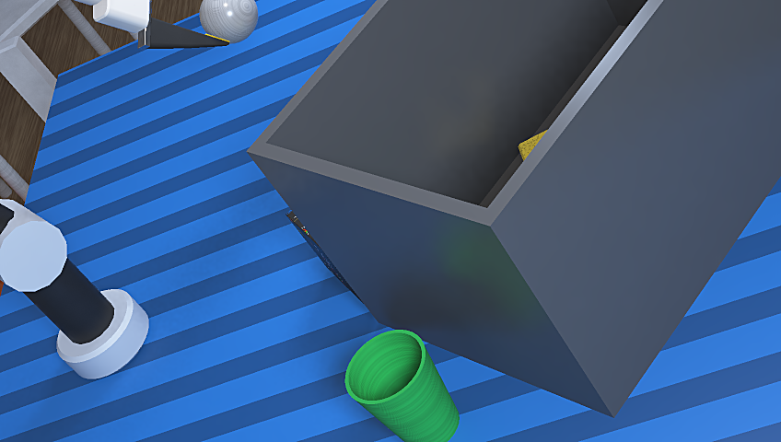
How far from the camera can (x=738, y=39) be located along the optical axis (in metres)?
1.049

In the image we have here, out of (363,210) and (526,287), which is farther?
(363,210)

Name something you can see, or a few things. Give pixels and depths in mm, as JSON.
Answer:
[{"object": "cup", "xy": [392, 371], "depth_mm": 1119}]

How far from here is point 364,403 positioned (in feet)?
3.485

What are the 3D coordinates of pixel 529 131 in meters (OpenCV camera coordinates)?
(0.125, -0.081, 1.292)

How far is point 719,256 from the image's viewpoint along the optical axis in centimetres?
109.6

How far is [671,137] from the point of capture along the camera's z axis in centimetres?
102.1

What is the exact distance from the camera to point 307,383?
122.6 cm

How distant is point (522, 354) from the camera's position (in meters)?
1.066

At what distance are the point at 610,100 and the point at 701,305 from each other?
203mm

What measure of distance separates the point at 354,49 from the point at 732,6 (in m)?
0.292

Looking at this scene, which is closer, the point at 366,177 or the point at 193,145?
the point at 366,177

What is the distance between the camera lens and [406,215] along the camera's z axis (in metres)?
0.991

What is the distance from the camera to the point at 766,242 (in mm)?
1091

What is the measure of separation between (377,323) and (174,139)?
0.453 m

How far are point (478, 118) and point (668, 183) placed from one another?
0.254 m

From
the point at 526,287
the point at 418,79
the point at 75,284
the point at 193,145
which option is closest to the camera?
the point at 526,287

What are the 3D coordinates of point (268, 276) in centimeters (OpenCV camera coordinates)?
(-11.4, 5.2, 134.7)
